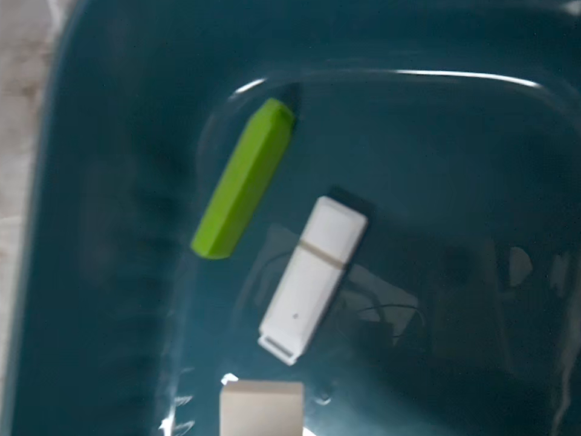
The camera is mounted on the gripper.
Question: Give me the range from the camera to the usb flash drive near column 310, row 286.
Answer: 0.137 metres

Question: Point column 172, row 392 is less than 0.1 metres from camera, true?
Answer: No

